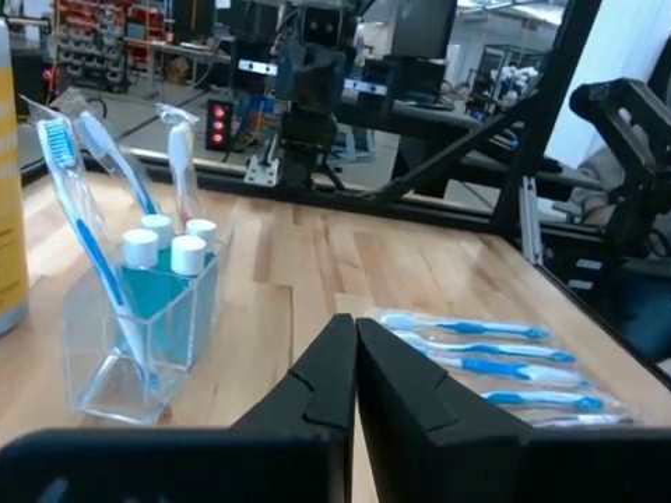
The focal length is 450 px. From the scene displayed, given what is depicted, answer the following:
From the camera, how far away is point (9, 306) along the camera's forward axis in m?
0.309

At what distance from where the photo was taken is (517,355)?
468 millimetres

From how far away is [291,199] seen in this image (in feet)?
2.489

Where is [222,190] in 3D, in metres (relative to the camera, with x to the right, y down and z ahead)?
(-0.190, -0.102, 0.755)

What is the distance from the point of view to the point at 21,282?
31.6 centimetres

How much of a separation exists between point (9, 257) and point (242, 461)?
34.5 centimetres

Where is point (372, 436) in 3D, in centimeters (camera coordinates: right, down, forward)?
(0.7, 3.5, 8.6)

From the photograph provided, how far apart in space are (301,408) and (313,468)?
0.092 feet

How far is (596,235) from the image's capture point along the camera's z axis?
1.004m

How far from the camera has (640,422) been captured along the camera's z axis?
0.394m

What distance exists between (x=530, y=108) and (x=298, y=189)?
0.382 m

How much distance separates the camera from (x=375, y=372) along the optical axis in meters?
0.081

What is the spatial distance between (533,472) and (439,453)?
0.062ft

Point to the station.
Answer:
[143,323]

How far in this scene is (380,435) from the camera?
3.15 inches
